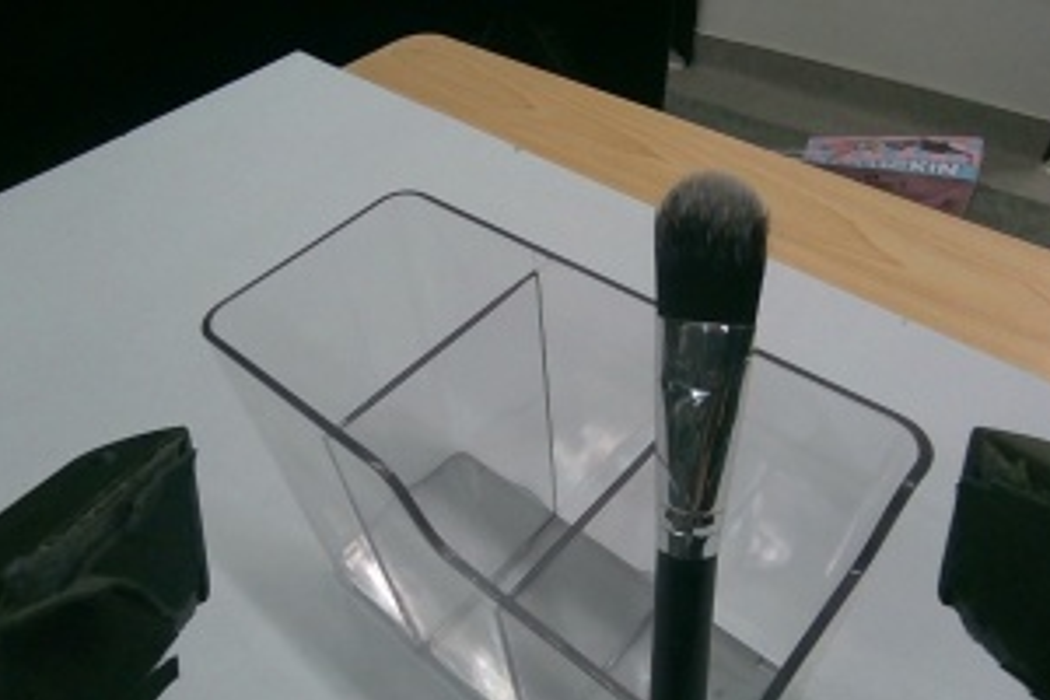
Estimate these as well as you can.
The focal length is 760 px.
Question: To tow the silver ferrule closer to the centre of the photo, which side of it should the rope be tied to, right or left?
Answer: left

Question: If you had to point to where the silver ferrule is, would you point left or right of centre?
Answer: right

